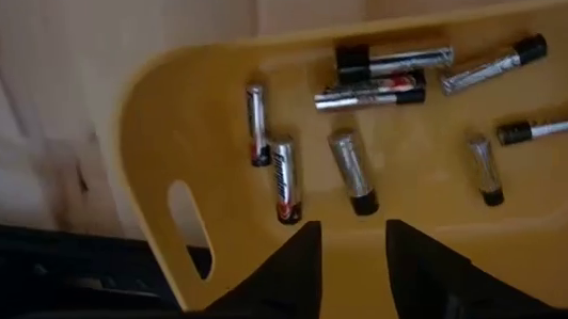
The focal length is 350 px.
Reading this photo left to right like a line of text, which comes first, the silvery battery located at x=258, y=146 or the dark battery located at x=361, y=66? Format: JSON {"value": "the silvery battery"}
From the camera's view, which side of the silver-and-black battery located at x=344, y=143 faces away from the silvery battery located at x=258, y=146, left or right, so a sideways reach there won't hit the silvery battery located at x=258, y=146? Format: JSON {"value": "right"}
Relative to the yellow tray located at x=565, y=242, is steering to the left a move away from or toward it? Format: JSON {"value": "away from"}
